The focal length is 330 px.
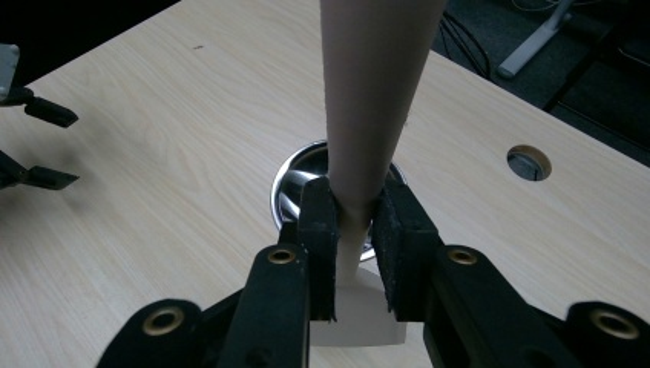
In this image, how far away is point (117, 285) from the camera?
1.030 feet

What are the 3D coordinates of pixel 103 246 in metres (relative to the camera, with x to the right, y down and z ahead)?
(-0.222, 0.062, 0.334)

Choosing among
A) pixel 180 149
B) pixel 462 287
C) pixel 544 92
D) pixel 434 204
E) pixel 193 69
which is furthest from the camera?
pixel 544 92

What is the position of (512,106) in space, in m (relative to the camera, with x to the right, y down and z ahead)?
(0.239, -0.099, 0.418)

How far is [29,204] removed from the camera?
355mm

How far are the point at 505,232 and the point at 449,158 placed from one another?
3.86 inches

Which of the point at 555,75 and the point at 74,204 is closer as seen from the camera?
the point at 74,204

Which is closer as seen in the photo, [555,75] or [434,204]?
[434,204]

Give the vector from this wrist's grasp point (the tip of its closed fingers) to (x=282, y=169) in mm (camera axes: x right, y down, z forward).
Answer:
(-54, -25, 255)

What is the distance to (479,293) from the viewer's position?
0.199 feet

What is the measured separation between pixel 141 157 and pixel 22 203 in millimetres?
129

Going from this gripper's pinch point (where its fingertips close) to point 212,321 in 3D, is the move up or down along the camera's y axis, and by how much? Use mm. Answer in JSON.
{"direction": "down", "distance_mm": 18}

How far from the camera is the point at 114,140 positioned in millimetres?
396

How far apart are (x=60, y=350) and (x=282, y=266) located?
0.34 metres

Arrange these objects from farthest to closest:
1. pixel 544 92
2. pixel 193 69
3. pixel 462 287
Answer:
1. pixel 544 92
2. pixel 193 69
3. pixel 462 287

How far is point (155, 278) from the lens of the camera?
0.32m

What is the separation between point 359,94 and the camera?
0.184 ft

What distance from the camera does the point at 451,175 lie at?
370 mm

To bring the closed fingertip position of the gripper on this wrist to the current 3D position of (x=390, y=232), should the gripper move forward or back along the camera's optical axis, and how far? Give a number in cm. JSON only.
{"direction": "back", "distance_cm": 2.8}

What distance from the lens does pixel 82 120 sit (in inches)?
16.14

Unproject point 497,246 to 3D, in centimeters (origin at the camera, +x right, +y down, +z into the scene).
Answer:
(17.4, 6.1, 33.2)

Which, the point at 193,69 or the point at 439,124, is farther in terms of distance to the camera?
the point at 193,69

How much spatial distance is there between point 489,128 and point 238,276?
0.33m

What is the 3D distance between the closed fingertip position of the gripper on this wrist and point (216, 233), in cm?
25.9

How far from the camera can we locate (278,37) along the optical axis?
0.48 meters

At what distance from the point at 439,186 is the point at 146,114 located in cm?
36.3

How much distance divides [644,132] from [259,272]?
1.60 meters
